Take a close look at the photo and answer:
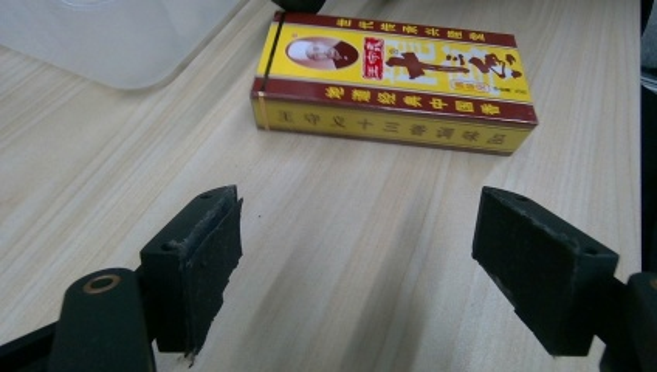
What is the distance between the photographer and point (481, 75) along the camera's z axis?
15.0cm

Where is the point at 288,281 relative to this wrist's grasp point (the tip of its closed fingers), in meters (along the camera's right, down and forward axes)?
(-0.025, 0.028, 0.013)

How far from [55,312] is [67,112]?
9.6 cm

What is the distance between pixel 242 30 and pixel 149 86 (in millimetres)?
63

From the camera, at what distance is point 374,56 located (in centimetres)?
15.3

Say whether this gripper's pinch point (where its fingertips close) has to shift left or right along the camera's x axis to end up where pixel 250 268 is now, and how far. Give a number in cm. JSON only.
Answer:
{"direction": "left", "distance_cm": 3.9}

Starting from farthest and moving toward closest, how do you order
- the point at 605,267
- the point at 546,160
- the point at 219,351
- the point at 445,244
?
the point at 546,160
the point at 445,244
the point at 219,351
the point at 605,267

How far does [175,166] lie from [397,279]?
0.106 meters

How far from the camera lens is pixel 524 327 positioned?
4.76 inches

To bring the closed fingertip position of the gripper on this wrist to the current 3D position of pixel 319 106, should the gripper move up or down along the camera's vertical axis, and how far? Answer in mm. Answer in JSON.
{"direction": "up", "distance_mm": 41}

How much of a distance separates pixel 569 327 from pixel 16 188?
7.71 inches

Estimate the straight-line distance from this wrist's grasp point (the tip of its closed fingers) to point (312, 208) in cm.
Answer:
3.3

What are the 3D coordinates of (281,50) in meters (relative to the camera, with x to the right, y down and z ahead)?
(-0.021, -0.061, 0.152)

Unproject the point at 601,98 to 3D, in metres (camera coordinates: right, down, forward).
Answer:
(0.148, -0.048, 0.180)

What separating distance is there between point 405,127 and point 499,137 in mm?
42

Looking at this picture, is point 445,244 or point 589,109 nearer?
point 445,244

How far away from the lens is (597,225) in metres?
0.142

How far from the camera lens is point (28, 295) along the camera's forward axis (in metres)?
0.120

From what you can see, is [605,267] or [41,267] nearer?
[605,267]

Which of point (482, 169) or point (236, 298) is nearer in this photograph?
point (236, 298)

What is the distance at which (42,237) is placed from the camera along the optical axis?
0.131m

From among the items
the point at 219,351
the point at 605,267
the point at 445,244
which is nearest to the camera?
the point at 605,267

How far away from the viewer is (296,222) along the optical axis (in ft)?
0.454

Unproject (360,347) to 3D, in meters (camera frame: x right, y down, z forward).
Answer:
(0.011, 0.056, 0.116)

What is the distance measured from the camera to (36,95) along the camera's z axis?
16.6 cm

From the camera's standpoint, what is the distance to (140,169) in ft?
0.485

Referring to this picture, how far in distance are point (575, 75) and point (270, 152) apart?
177 millimetres
